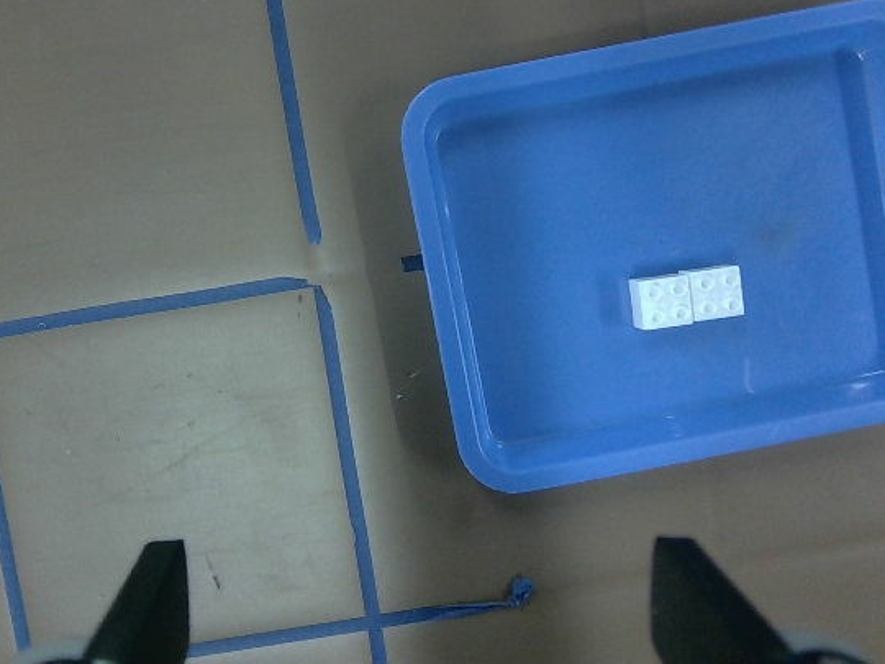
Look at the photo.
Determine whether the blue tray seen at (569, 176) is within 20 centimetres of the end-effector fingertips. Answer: no
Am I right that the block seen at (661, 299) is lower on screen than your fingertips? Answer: no
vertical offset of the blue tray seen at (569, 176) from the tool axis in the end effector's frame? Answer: 82 millimetres up
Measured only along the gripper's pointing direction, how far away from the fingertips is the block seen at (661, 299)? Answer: about 336 millimetres
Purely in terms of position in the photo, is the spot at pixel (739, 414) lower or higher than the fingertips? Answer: higher
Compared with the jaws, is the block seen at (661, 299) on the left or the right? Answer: right
